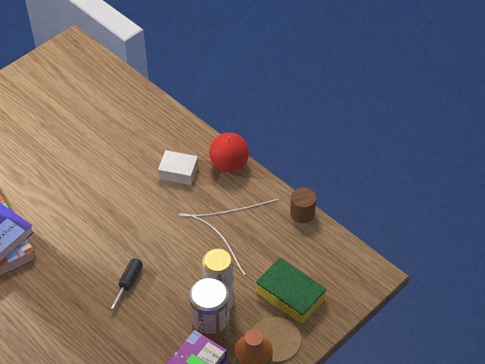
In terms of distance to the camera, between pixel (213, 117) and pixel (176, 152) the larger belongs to pixel (213, 117).
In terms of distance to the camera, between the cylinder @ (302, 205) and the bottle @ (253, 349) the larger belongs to the cylinder.
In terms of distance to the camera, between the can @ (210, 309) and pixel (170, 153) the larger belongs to pixel (170, 153).
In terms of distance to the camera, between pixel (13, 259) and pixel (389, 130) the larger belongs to pixel (389, 130).
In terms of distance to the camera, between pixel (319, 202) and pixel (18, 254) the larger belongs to pixel (319, 202).
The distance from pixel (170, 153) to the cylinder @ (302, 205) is 0.30 metres.
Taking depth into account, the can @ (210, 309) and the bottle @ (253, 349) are 0.11 metres apart.
